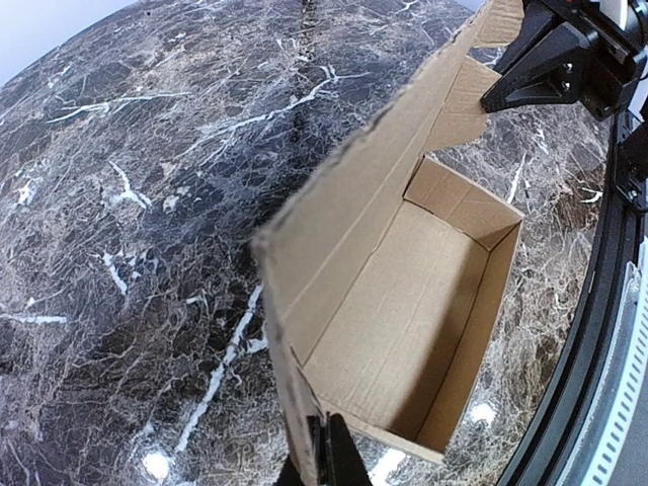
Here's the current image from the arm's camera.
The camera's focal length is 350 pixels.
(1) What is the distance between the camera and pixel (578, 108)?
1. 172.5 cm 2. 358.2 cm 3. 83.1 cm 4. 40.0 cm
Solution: 4
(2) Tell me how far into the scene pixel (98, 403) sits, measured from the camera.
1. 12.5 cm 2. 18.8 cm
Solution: 2
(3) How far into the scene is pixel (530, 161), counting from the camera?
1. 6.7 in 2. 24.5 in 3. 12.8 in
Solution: 3
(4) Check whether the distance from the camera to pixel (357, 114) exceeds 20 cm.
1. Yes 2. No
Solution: 1
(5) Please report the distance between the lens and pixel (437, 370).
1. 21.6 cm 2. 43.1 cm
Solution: 1
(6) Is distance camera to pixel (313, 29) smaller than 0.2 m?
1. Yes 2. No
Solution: 2
